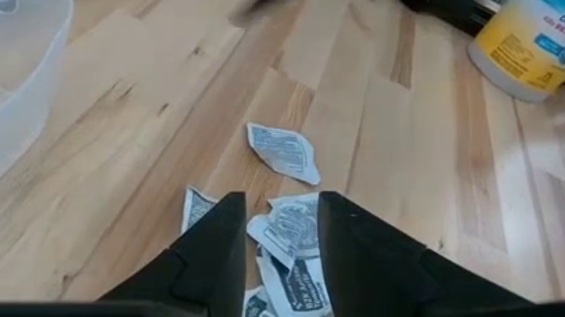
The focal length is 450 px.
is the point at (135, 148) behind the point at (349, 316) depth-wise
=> Yes.
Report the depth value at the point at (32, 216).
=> ~21.0 centimeters.
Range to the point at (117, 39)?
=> ~31.8 centimeters.
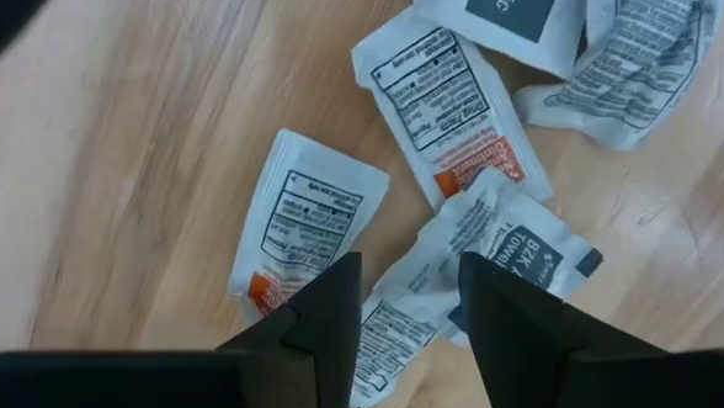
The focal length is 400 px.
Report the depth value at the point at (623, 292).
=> ~12.5 centimeters.
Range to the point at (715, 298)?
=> ~12.9 centimeters.
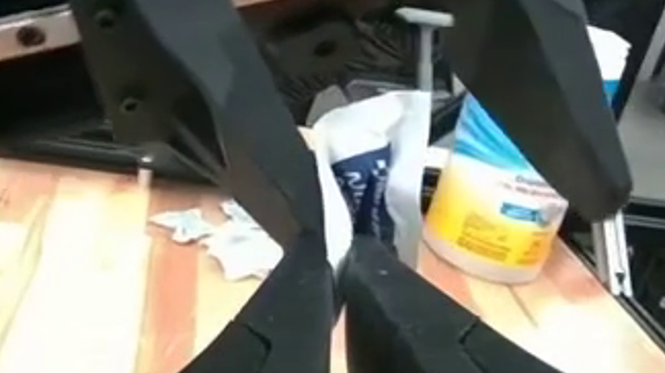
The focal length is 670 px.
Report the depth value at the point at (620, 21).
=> ~59.3 centimeters.
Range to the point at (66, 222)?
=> ~50.3 centimeters.
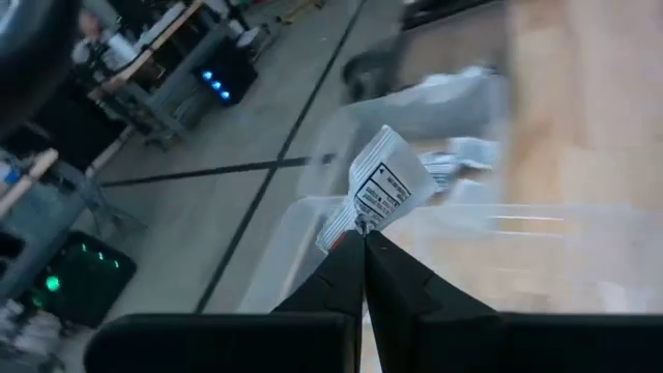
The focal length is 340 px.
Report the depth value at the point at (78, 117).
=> ~345.6 centimeters.
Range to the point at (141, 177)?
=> ~350.7 centimeters.
